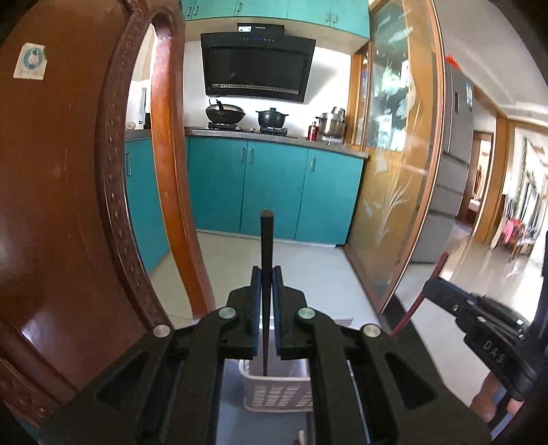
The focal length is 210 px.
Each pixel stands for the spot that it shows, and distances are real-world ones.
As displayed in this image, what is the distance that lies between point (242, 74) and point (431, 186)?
158.2cm

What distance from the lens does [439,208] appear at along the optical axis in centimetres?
127.4

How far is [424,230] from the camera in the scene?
1352mm

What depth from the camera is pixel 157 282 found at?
1.04 meters

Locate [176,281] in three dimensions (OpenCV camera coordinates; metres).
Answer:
(-0.502, 0.330, 1.066)

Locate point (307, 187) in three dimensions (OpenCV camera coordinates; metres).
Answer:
(0.278, -0.241, 1.440)

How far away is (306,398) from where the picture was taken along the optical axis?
0.19 m

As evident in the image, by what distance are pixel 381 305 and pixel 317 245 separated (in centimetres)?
76.2

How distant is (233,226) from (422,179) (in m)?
1.28

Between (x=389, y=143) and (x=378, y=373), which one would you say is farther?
(x=389, y=143)

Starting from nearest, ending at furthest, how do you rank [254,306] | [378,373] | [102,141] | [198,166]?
[378,373] < [254,306] < [102,141] < [198,166]

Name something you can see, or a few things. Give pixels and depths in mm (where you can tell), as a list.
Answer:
- white slotted utensil basket [274,394]: 182 mm
- glass sliding door [394,171]
- black chopstick [266,246]

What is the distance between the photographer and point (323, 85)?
1595mm

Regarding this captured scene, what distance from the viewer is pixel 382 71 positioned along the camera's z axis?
1046 millimetres

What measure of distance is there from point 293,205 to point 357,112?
3.367ft

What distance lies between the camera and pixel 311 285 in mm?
1188

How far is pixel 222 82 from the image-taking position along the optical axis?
148.8 cm

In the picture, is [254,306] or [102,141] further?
[102,141]
